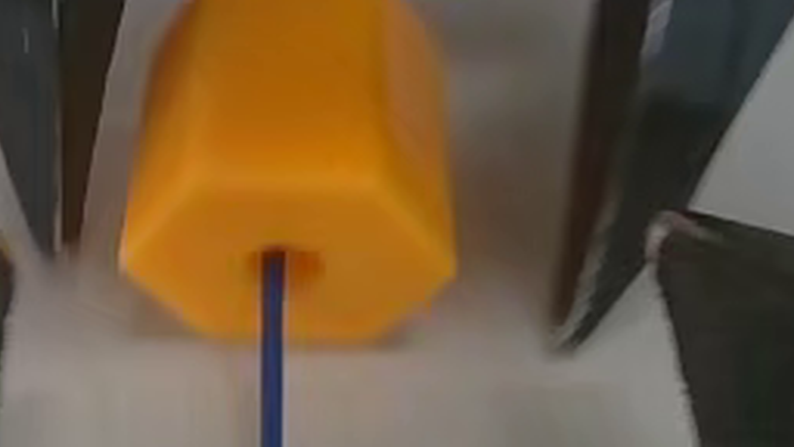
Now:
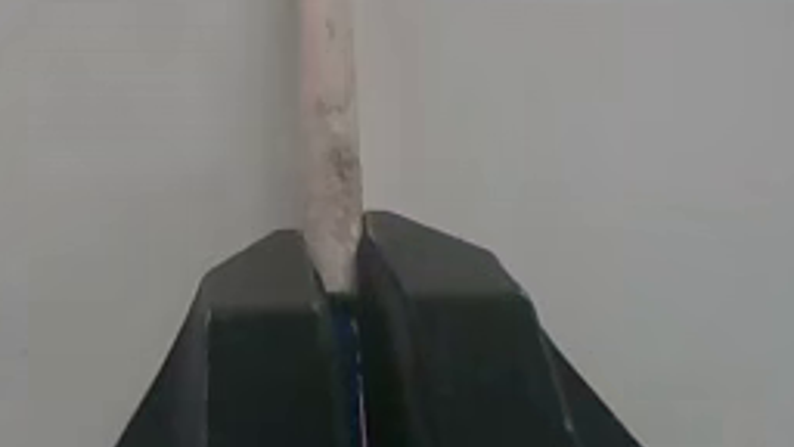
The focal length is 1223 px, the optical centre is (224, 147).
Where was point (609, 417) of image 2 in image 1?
on the gripper
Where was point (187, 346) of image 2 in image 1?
on the gripper
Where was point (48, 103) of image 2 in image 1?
out of view
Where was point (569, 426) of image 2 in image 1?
on the gripper
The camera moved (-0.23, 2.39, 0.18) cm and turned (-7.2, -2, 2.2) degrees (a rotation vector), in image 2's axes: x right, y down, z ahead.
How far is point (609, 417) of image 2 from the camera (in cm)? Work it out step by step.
Match in image 1: it moves with the camera, so can't triangulate
Depth ≈ 7.0 cm
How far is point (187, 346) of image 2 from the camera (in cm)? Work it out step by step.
Match in image 1: it moves with the camera, so can't triangulate
Depth ≈ 7.7 cm
